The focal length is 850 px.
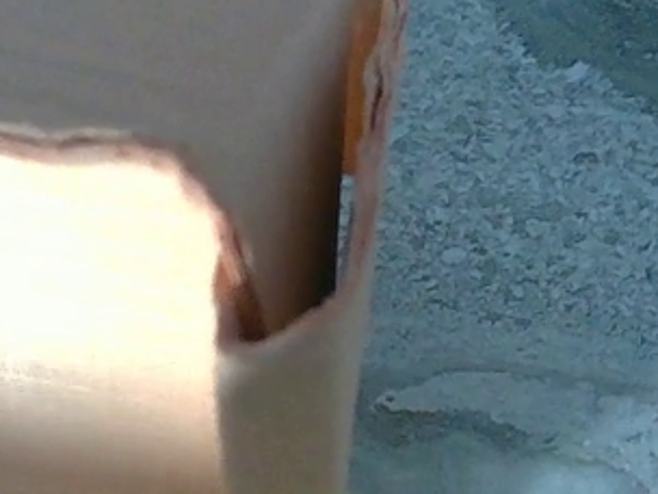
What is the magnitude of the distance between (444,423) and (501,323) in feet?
0.055

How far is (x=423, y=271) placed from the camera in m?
0.127

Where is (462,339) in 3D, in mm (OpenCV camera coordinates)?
(19, 14, 126)

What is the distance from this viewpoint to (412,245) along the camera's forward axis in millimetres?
128

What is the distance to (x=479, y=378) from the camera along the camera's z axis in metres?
0.126

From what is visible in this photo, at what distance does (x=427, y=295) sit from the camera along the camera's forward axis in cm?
12.7

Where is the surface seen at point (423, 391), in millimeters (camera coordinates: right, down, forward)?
(14, 21, 126)

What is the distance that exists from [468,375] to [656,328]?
2.8 centimetres

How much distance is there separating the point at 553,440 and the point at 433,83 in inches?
2.20

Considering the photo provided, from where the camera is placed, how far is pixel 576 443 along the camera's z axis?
0.124 metres

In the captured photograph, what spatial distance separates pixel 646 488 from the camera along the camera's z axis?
0.405 ft

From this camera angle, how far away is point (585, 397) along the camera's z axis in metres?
0.125

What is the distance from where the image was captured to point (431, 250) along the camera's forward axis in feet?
0.419

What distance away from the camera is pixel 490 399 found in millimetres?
125

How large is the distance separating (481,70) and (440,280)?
0.106 ft

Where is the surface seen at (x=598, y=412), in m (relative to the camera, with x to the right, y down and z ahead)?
(0.039, 0.024, 0.125)
